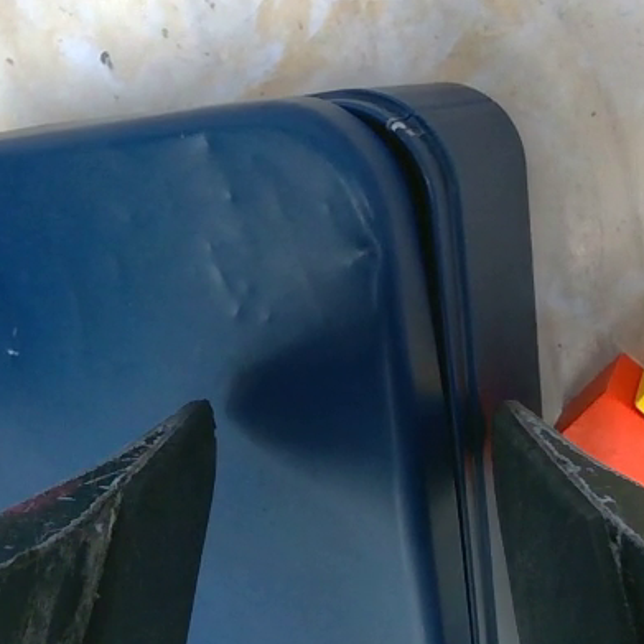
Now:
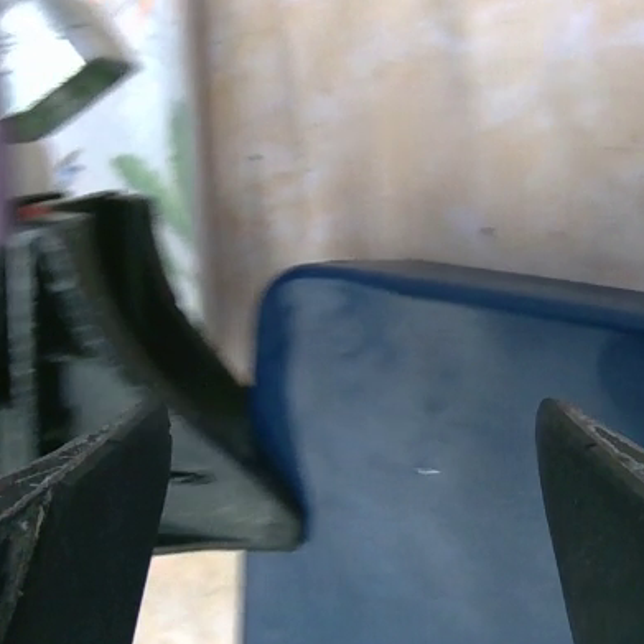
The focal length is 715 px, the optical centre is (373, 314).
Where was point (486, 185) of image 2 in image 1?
[86, 4]
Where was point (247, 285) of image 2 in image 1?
out of view
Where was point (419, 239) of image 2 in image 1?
[52, 92]
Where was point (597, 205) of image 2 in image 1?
out of view
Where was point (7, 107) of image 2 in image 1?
out of view
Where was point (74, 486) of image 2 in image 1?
on the gripper
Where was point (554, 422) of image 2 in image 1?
on the gripper
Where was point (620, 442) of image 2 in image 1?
on the gripper
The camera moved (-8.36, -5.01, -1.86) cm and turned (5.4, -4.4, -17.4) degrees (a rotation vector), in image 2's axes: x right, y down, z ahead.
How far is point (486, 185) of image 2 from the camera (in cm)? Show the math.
Same point in image 1: (86, 4)
Lens distortion: small
With the camera's turn undone = (86, 4) rotated by (-5.4, 4.4, 17.4) degrees = (245, 28)
Disparity in x = 245 - 486 = -241 px
Pixels from centre = 245 - 373 = -128 px
Depth = (focal length × move right - pixels from centre × move ahead) / disparity = (715 × (-8.36) - (-128) × (-1.86)) / (-241) = (-5977.4 - 238.08) / (-241) = -6215.48 / (-241) = 25.8 cm
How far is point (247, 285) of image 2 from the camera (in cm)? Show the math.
Same point in image 1: out of view, so can't triangulate
Estimated depth ≈ 32.2 cm
